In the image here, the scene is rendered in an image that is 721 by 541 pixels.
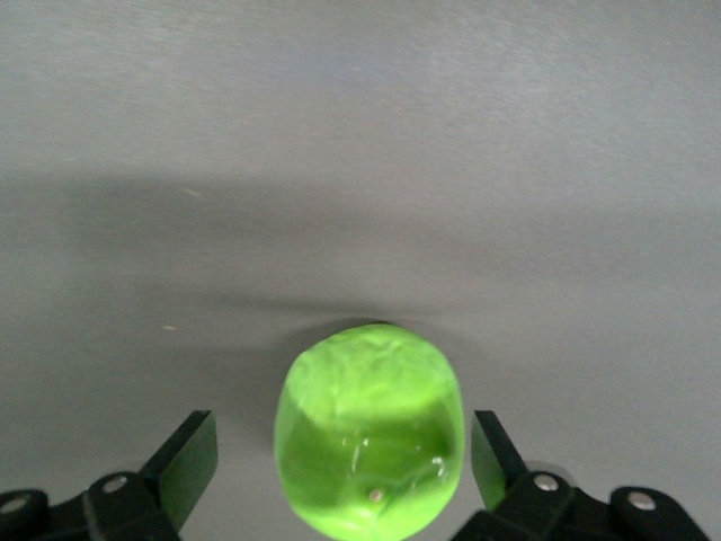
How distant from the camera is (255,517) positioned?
0.226 meters

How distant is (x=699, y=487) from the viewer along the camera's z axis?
0.779ft

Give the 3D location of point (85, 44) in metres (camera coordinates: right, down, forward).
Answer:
(-0.100, -0.082, 0.155)

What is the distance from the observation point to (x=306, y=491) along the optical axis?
138 millimetres

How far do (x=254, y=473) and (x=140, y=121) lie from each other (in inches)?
6.68

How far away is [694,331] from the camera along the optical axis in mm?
207

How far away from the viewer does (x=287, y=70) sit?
6.37 inches

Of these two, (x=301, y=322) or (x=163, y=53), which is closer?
(x=163, y=53)

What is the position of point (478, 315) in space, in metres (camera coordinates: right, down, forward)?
(0.052, 0.019, 0.197)

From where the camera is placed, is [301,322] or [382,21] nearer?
[382,21]

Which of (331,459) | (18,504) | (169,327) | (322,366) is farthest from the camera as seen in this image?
(169,327)

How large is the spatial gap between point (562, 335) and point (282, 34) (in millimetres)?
175

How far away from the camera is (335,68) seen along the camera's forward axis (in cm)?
16.3

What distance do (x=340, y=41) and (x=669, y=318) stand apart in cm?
19.2

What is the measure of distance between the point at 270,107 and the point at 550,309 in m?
0.148

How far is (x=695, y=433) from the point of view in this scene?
226 millimetres

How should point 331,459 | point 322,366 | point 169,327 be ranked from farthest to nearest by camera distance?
point 169,327 > point 322,366 > point 331,459

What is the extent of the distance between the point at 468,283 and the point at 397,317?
0.114 feet

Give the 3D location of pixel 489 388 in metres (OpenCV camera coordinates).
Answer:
(0.061, 0.056, 0.209)

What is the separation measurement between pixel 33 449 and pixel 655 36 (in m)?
0.323

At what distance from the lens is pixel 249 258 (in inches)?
7.20

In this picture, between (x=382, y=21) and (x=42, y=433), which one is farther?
(x=42, y=433)

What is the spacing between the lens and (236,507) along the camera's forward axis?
0.223m
